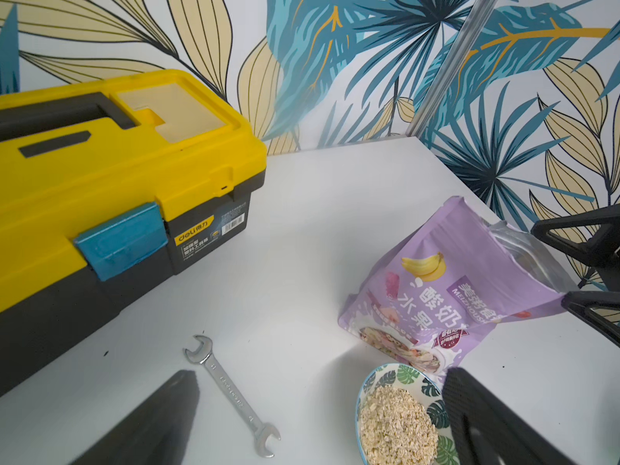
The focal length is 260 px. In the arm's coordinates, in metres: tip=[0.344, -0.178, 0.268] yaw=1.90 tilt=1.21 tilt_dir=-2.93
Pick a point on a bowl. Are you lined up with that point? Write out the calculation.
Bowl: pixel (398, 375)
Spot straight below the gripper: (252, 443)
Error right in the picture ≈ 0.164 m
Error up in the picture ≈ 0.062 m
Picture right, in the arm's axes = (cos(yaw), sin(yaw)) = (cos(1.90), sin(1.90)) = (-0.323, 0.946)
Picture up, in the arm's axes = (-sin(yaw), cos(yaw)) = (-0.946, -0.323)
Move = error right · picture right + error up · picture up = 0.164 · (-0.323, 0.946) + 0.062 · (-0.946, -0.323) = (-0.112, 0.135) m
Goal = tip + move = (0.344, -0.178) + (-0.112, 0.135) = (0.232, -0.043) m
Distance to move = √((-0.112)² + 0.135²) = 0.175 m
Lined up (within 0.02 m)? 0.175 ≥ 0.02, so no
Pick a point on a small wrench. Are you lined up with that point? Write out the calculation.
Small wrench: pixel (202, 357)
Spot straight below the gripper: (252, 443)
Error right in the picture ≈ -0.071 m
Error up in the picture ≈ 0.074 m
Picture right, in the arm's axes = (cos(yaw), sin(yaw)) = (cos(1.90), sin(1.90)) = (-0.323, 0.946)
Picture up, in the arm's axes = (-sin(yaw), cos(yaw)) = (-0.946, -0.323)
Move = error right · picture right + error up · picture up = -0.071 · (-0.323, 0.946) + 0.074 · (-0.946, -0.323) = (-0.047, -0.091) m
Goal = tip + move = (0.344, -0.178) + (-0.047, -0.091) = (0.297, -0.269) m
Distance to move = √((-0.047)² + (-0.091)²) = 0.102 m
Lined up (within 0.02 m)? 0.102 ≥ 0.02, so no
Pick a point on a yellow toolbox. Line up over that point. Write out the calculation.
Yellow toolbox: pixel (104, 178)
Spot straight below the gripper: (252, 443)
Error right in the picture ≈ -0.160 m
Error up in the picture ≈ 0.144 m
Picture right, in the arm's axes = (cos(yaw), sin(yaw)) = (cos(1.90), sin(1.90)) = (-0.323, 0.946)
Picture up, in the arm's axes = (-sin(yaw), cos(yaw)) = (-0.946, -0.323)
Move = error right · picture right + error up · picture up = -0.160 · (-0.323, 0.946) + 0.144 · (-0.946, -0.323) = (-0.085, -0.198) m
Goal = tip + move = (0.344, -0.178) + (-0.085, -0.198) = (0.259, -0.376) m
Distance to move = √((-0.085)² + (-0.198)²) = 0.215 m
Lined up before moving (within 0.02 m)? 0.215 ≥ 0.02, so no
